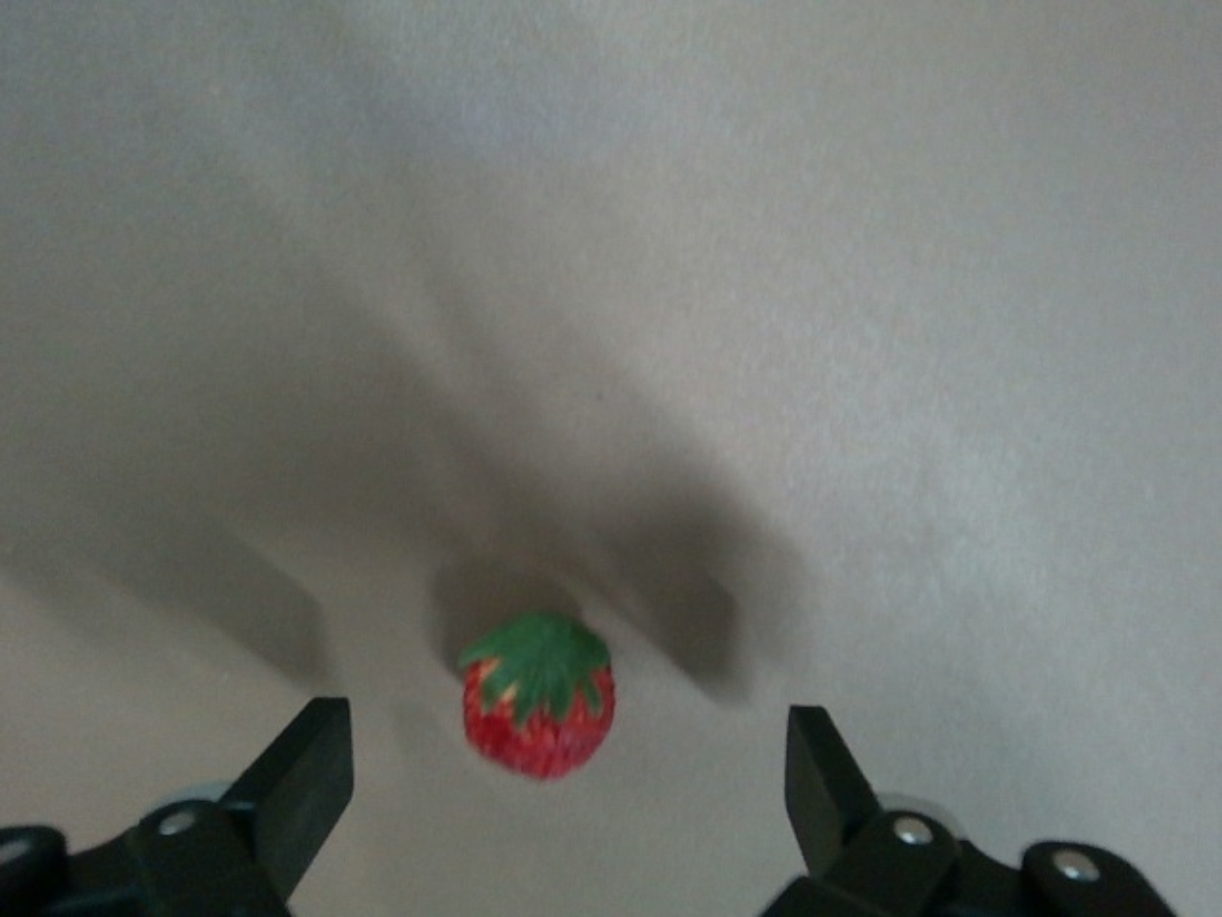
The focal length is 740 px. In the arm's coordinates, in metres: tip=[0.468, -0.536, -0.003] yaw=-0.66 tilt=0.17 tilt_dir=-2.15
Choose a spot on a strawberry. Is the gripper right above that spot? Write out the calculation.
Strawberry: pixel (541, 686)
Going straight down, the gripper lands at: (571, 738)
Error right in the image: about -0.003 m
Error up in the image: about 0.027 m
Image right, in the arm's axes = (cos(yaw), sin(yaw)) = (cos(-0.66), sin(-0.66)) = (0.790, -0.613)
Image up, in the arm's axes = (-sin(yaw), cos(yaw)) = (0.613, 0.790)
Move = error right * image right + error up * image up = -0.003 * (0.790, -0.613) + 0.027 * (0.613, 0.790) = (0.014, 0.023) m
New position = tip + move = (0.468, -0.536) + (0.014, 0.023) = (0.482, -0.513) m
Distance to move = sqrt(0.014^2 + 0.023^2) = 0.027 m
Lined up (within 0.02 m)? 0.027 >= 0.02, so no
